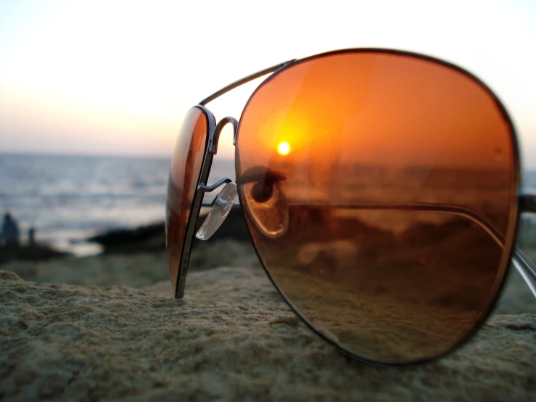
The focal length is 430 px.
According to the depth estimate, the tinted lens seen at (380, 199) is 8.0cm from the camera.
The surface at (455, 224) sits 7.7cm from the camera.
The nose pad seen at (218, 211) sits 9.2cm from the camera.
